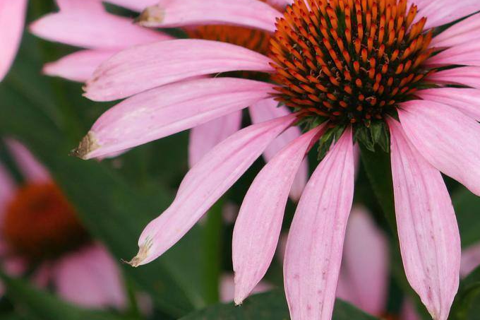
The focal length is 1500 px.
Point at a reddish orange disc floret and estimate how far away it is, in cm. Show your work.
Position in the image: (349, 51)
Edges: (272, 75), (429, 31)
Apparent size = sqrt((429 - 272)^2 + (75 - 31)^2) = 163 px
Actual size ≈ 3.2 cm
Depth = focal length * actual size / apparent size = 1500 * 3.2 / 163 = 29.4 cm
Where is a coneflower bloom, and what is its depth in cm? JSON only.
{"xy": [369, 104], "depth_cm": 28.2}
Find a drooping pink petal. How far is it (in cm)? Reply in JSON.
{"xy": [320, 242], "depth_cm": 25.6}
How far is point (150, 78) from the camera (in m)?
0.274
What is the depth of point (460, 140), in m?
0.259
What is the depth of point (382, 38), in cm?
28.8
